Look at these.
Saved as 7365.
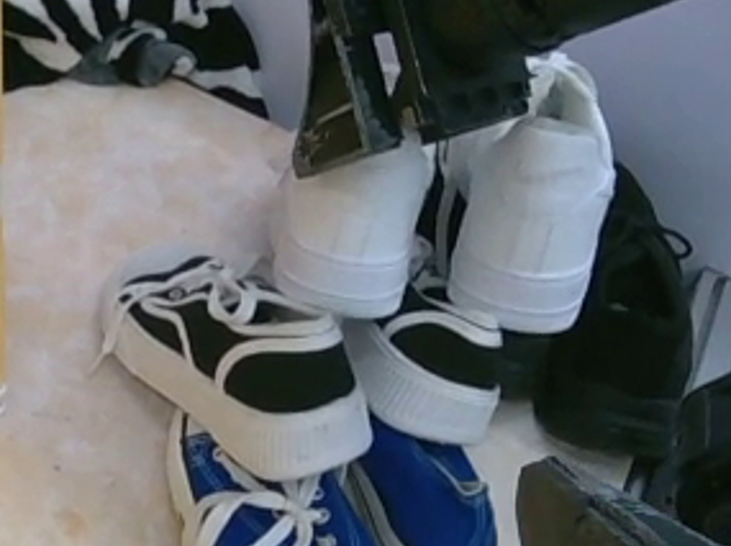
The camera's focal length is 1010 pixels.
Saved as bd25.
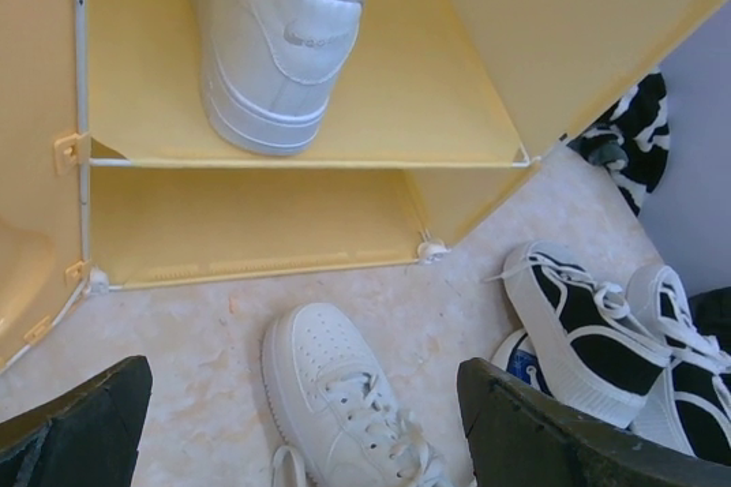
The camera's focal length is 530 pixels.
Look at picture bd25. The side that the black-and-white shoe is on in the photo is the right.
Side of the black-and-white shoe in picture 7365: left.
